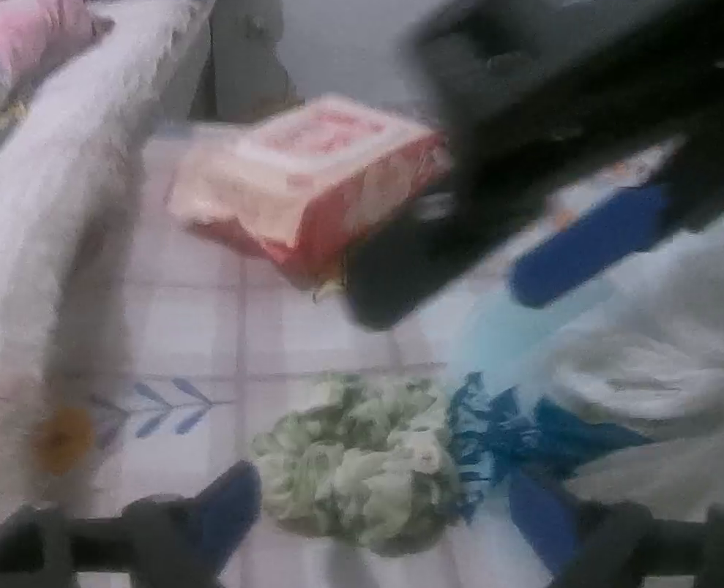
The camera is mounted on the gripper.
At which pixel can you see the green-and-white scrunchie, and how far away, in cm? (361, 463), 19.4 centimetres
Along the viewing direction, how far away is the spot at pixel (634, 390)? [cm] I'd say 17.6 centimetres.
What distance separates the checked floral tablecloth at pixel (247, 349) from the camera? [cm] It's 27.6 centimetres away.
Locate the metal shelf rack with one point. The camera can't see the metal shelf rack from here.
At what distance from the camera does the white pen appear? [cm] This photo doesn't show any white pen.
